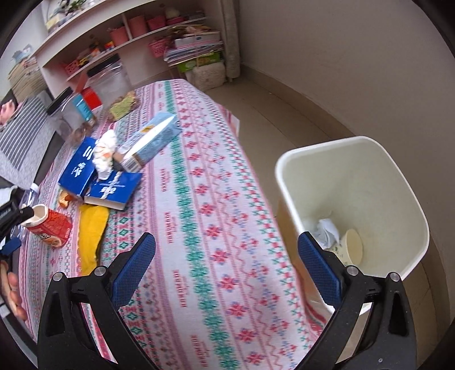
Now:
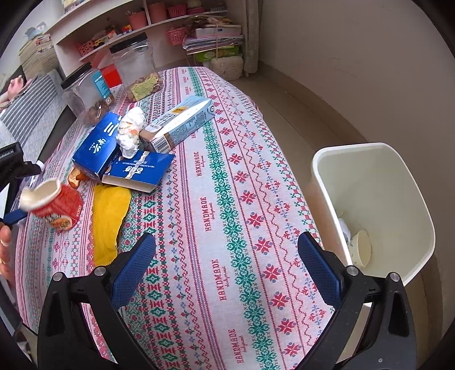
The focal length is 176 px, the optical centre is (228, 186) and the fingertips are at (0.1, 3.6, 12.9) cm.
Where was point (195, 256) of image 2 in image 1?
[159, 266]
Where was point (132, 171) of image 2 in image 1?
[106, 192]
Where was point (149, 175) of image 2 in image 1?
[120, 194]
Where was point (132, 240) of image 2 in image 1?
[111, 253]
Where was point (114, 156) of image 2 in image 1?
[93, 178]
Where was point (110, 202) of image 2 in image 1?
[91, 220]
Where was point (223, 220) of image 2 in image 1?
[183, 233]
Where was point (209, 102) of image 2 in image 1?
[174, 117]
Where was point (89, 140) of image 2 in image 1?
[71, 165]
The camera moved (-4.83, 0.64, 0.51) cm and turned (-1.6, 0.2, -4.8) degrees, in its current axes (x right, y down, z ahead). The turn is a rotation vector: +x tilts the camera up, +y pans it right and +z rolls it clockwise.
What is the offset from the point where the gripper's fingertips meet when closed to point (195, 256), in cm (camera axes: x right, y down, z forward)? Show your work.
Same point in image 1: (159, 266)
Lens distortion: too large to triangulate
Depth ≈ 16.1 cm
Right of the camera ≈ -3.2 cm
Down from the camera ≈ 6.9 cm
From the fingertips = (right, down, depth) - fingertips = (-3.2, 6.9, 16.1) - (0.1, 3.6, 12.9) = (-3.3, 3.3, 3.2) cm
Between the fingers? no
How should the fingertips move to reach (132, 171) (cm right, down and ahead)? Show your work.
Same point in image 1: (106, 192)
Lens distortion: too large to triangulate
Depth ≈ 19.3 cm
Right of the camera ≈ -11.8 cm
Down from the camera ≈ -1.8 cm
From the fingertips = (right, down, depth) - fingertips = (-11.8, -1.8, 19.3) - (0.1, 3.6, 12.9) = (-11.9, -5.4, 6.4) cm
Between the fingers? no
